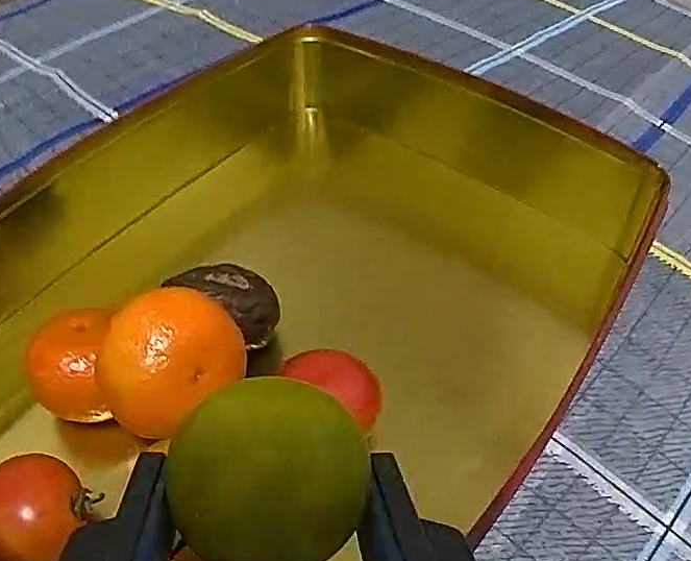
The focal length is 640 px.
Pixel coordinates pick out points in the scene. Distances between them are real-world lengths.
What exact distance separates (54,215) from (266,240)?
0.082m

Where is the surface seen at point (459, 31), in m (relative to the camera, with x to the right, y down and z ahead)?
(0.077, -0.160, 0.390)

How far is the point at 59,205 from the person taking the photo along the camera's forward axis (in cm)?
21.5

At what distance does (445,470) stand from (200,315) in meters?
0.087

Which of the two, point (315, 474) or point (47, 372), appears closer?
point (315, 474)

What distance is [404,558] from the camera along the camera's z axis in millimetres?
85

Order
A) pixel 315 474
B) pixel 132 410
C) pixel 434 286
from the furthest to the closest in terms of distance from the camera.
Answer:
pixel 434 286 → pixel 132 410 → pixel 315 474

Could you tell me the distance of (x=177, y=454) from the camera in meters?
0.101

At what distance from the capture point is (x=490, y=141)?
0.259m

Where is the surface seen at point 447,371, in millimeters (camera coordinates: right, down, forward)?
(34, 30, 211)

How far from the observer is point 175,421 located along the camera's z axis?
156 millimetres

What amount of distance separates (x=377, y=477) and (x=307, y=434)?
0.65 inches

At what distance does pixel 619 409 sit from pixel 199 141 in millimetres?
195

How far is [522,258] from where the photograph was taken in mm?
248

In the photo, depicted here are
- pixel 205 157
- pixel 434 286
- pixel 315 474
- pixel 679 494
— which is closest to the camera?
pixel 315 474

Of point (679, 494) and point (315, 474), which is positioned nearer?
point (315, 474)

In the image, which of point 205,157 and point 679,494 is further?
point 205,157

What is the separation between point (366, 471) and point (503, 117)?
0.185 m

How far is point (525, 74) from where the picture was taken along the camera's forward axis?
1.165 feet

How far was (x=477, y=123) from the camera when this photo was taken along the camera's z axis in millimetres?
258

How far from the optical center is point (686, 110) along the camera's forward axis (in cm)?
34.5

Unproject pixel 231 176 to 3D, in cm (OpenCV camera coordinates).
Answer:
(-4.9, -4.6, 27.5)

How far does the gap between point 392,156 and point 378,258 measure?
0.063 metres
